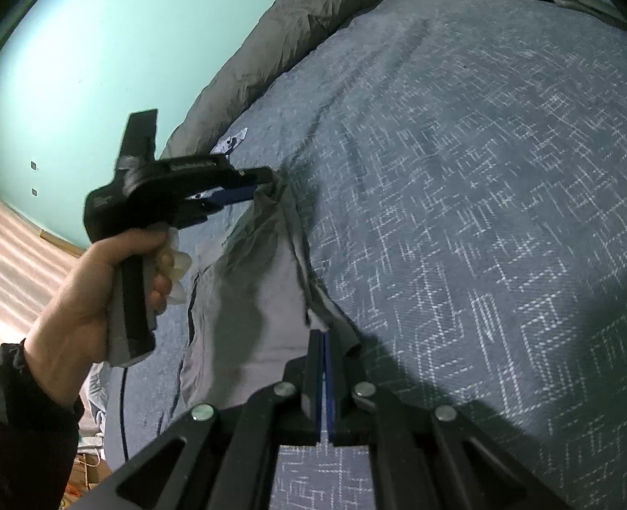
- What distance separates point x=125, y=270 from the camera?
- roughly 159 millimetres
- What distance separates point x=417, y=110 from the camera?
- roughly 177 millimetres
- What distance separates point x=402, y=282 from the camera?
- roughly 123 millimetres
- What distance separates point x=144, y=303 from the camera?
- roughly 169 millimetres
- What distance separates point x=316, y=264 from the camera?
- roughly 182 millimetres
